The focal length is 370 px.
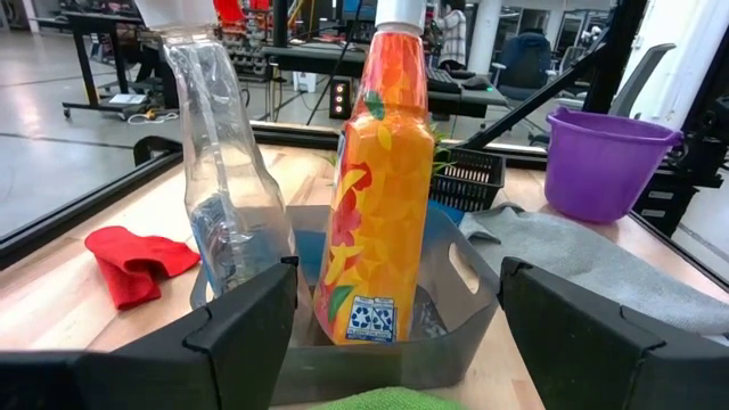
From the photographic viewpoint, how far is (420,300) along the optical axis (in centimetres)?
34.5

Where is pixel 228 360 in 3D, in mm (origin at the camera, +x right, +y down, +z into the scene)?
(-24, 26, 64)

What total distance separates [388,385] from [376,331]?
0.052 metres

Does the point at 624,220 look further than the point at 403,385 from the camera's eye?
Yes

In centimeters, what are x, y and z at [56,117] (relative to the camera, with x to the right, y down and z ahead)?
(-313.9, -92.4, 368.3)

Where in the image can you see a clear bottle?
(222,171)

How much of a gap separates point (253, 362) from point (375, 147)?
0.425ft

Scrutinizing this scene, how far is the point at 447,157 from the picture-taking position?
634 millimetres

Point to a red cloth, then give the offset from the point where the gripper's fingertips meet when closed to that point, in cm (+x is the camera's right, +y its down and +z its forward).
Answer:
(134, 261), offset (-21.0, 2.6, 20.5)

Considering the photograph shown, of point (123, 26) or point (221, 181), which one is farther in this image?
point (123, 26)

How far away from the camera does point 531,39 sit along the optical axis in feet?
12.497

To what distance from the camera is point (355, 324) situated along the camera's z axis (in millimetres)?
209

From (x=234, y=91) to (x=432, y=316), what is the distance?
0.242m

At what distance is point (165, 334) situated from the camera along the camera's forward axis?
6.3 cm

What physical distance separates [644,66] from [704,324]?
2.391 m

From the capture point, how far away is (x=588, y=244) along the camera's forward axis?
0.429 meters

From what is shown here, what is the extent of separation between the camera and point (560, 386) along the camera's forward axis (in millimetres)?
79

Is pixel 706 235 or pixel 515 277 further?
pixel 706 235

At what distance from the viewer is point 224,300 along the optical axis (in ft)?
0.253
